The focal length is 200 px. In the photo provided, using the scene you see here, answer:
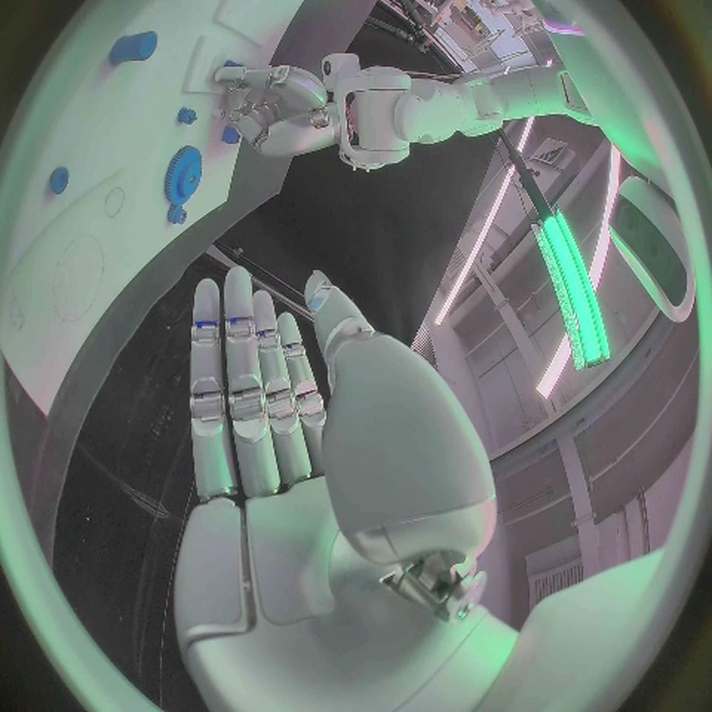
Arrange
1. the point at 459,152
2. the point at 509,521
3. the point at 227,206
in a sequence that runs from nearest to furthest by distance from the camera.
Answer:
the point at 227,206 < the point at 459,152 < the point at 509,521

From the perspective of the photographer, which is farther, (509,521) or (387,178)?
(509,521)

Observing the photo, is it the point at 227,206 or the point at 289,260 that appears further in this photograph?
the point at 289,260

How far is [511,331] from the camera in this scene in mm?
1896

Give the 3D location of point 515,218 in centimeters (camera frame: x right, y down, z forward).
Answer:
(271.5, -179.2, 231.9)

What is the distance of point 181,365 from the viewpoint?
0.581 metres

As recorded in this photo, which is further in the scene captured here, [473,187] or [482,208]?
[482,208]

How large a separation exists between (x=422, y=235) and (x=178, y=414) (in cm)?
145.0

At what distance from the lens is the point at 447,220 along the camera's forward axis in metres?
1.133

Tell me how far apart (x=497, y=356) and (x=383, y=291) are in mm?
2156

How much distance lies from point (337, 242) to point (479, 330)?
100.29 inches

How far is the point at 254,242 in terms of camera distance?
3.255ft

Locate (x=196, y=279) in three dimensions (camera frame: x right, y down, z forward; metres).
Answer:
(-0.657, -0.261, 0.690)

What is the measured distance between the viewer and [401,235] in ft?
3.737

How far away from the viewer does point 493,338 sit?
243.6cm

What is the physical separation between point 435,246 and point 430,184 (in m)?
0.333

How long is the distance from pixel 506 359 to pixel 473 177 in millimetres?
1999

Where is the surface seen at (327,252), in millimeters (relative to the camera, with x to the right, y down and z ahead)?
(-132, -483, 1118)

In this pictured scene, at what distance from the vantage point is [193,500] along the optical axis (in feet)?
1.531

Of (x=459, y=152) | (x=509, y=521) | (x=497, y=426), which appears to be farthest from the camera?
(x=497, y=426)

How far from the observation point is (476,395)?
7.651ft

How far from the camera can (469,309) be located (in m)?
2.853

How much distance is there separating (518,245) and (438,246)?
7.622 feet
